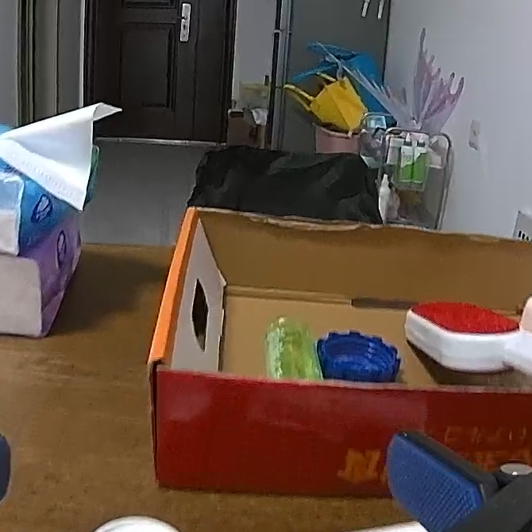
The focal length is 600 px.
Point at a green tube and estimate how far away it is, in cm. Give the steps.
Pixel: (291, 348)
Endpoints: (263, 351), (315, 347)
Apparent size = sqrt((315 - 263)**2 + (351 - 347)**2) = 52 px
Real size ~ 3.2 cm
Depth = focal length * real size / apparent size = 600 * 3.2 / 52 = 36.9 cm
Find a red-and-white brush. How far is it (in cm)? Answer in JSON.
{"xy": [506, 345], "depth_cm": 29.4}
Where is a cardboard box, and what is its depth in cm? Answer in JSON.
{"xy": [363, 444], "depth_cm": 25.2}
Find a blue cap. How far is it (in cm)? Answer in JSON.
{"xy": [359, 356], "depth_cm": 35.2}
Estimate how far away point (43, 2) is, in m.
3.50
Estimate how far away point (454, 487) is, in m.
0.10
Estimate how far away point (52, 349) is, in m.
0.38
